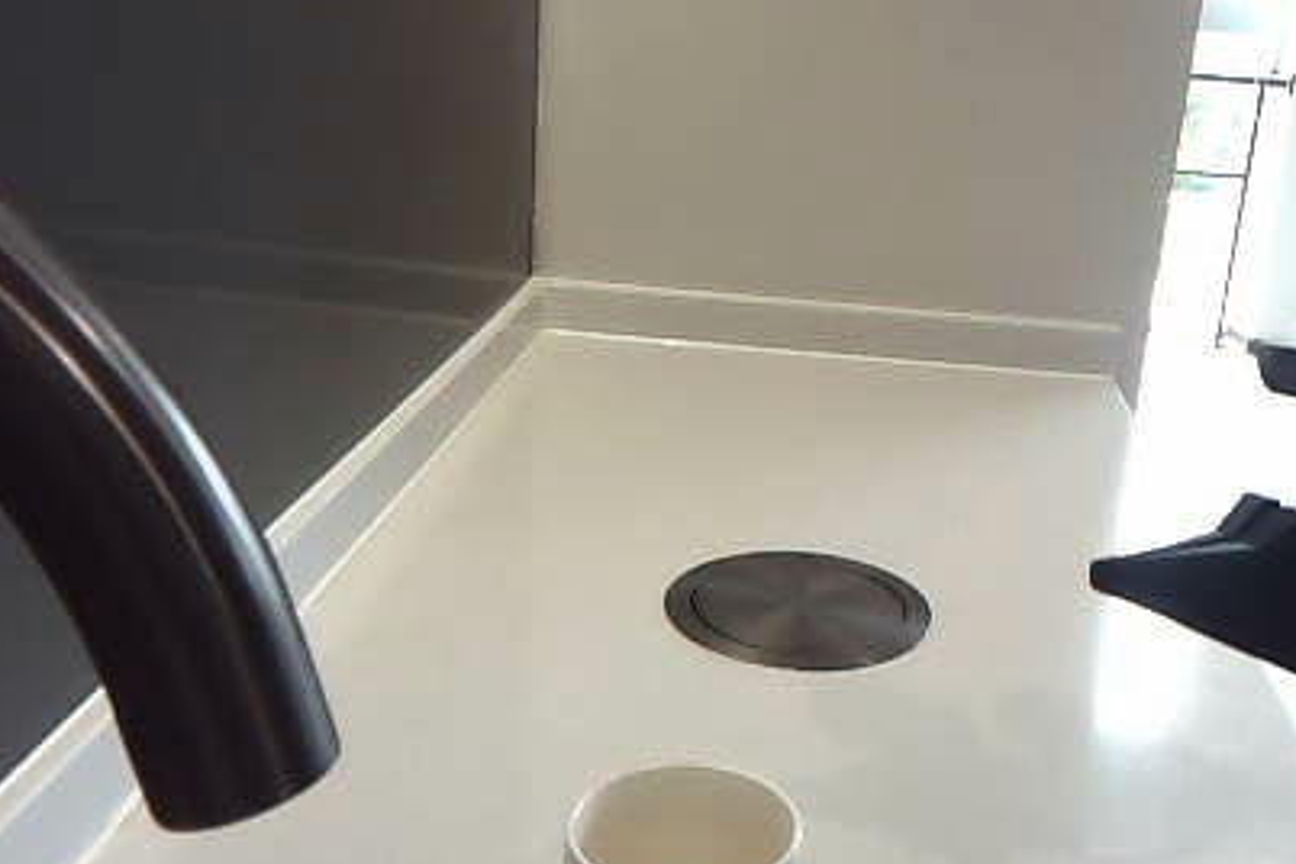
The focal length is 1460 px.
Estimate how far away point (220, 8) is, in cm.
71.4
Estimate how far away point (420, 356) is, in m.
1.069
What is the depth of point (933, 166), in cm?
135.0
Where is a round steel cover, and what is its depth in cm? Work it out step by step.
Pixel: (797, 604)
Edge pixels: (665, 612), (930, 612)
Size in the image = 930 - 665 = 265 px
Physical size ≈ 16.3 cm
Distance from the camera = focal length × physical size / size in the image = 1460 × 16.3 / 265 = 89.8 cm
